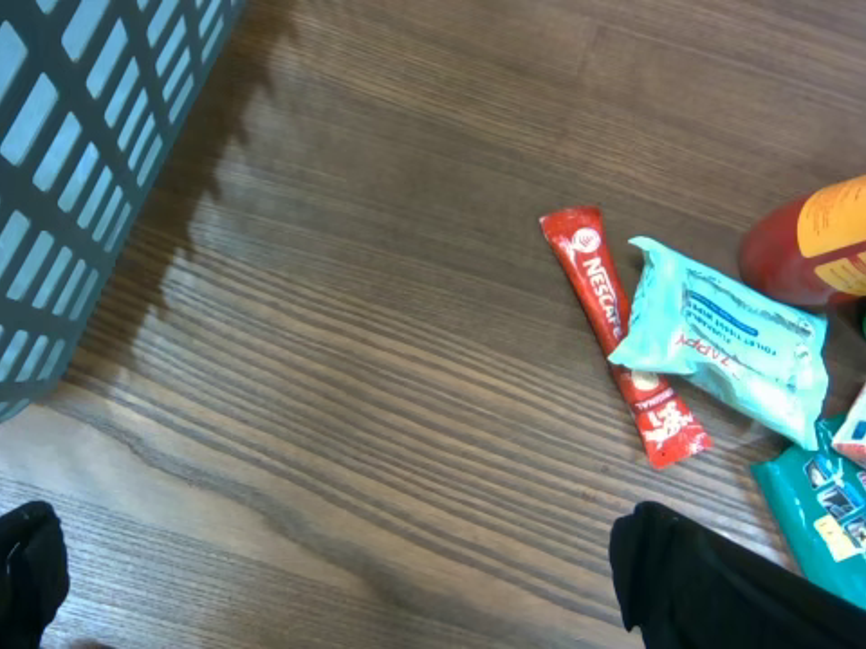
Prompt: Is the red stick sachet located at (673, 433) left or right of the gripper, and by how much, in cm? No need to be exact. Just the number. Use signs: + is left.
Response: -18

Prompt: Along the tool's pointing axis, how far past the tip is the bottle located at (834, 249), in cm? No need to be exact. Just the number.
Response: 20

Prompt: Estimate how far the bottle located at (834, 249) sits to the left or right of the gripper tips. (Unit: cm) No need to be exact. Just the number. Use signs: + is left.
Response: -24

Prompt: Does the end effector have to travel left to line up with the teal packet located at (713, 334)?
Response: No

Prompt: How far should I advance the hand so its fingertips are level with the red stick sachet located at (673, 433), in cm? No need to be exact. Just the number.
Response: 19

